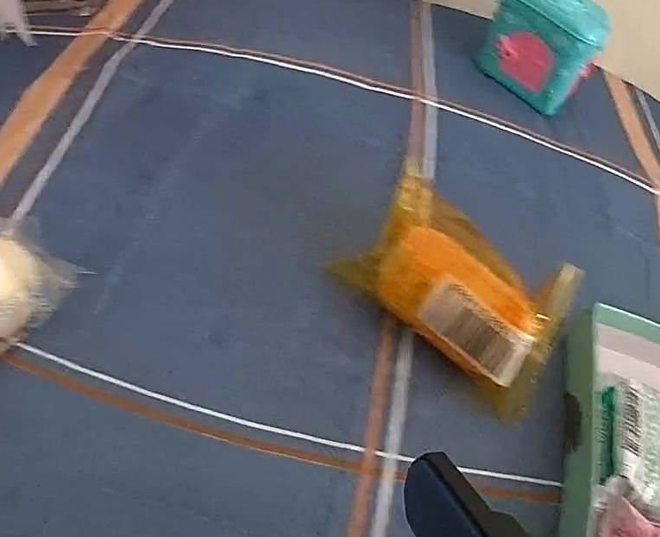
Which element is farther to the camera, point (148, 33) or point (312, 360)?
point (148, 33)

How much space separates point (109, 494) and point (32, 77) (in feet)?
0.847

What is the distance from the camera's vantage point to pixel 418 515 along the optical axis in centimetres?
10.4

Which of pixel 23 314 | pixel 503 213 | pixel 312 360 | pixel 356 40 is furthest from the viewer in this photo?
pixel 356 40

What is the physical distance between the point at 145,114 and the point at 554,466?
281mm

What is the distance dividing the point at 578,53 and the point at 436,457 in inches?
12.71

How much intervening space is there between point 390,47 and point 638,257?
0.221m

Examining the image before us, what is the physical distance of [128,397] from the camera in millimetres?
195

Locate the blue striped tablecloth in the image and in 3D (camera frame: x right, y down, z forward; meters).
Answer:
(188, 198), at (-0.069, -0.035, 0.253)

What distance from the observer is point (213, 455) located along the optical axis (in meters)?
0.192

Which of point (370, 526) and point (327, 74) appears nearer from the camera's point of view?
point (370, 526)

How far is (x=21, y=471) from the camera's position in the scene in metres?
0.167

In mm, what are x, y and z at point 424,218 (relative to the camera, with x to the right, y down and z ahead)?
(41, -21, 224)

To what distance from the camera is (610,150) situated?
364 mm

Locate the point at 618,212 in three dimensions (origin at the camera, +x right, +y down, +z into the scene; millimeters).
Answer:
(201, -40, 324)

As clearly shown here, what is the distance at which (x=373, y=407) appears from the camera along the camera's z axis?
218 mm

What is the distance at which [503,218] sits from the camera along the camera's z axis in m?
0.291

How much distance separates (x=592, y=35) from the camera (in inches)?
12.19
